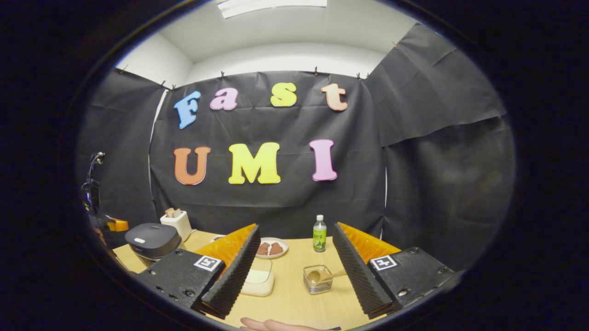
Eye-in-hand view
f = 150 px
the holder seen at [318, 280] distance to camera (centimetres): 32.1
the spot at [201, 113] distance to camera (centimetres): 91.8
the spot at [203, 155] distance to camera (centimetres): 91.5
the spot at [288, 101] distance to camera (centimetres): 100.9
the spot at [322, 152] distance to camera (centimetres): 99.0
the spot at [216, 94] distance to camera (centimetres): 93.6
